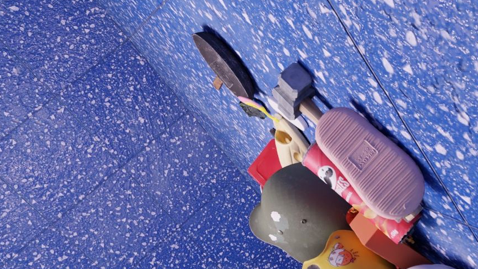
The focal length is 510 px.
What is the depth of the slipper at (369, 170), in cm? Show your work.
Edge pixels: (323, 115), (417, 209)
Actual span across the line of sight ≈ 20.1 cm
Apparent span = sqrt((417 - 323)^2 + (209 - 115)^2) = 133 px
Distance = focal length * actual span / apparent span = 510 * 20.1 / 133 = 77.1 cm
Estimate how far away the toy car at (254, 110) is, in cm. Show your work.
Edge pixels: (239, 104), (266, 116)
Actual span across the line of sight ≈ 7.6 cm
Apparent span = sqrt((266 - 239)^2 + (116 - 104)^2) = 30 px
Distance = focal length * actual span / apparent span = 510 * 7.6 / 30 = 129.2 cm
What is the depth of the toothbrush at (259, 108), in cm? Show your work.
Edge pixels: (240, 105), (279, 119)
Actual span across the line of sight ≈ 9.3 cm
Apparent span = sqrt((279 - 240)^2 + (119 - 105)^2) = 41 px
Distance = focal length * actual span / apparent span = 510 * 9.3 / 41 = 115.7 cm
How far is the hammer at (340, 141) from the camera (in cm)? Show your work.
Edge pixels: (286, 68), (416, 212)
Actual span across the line of sight ≈ 32.6 cm
Apparent span = sqrt((416 - 286)^2 + (212 - 68)^2) = 194 px
Distance = focal length * actual span / apparent span = 510 * 32.6 / 194 = 85.7 cm
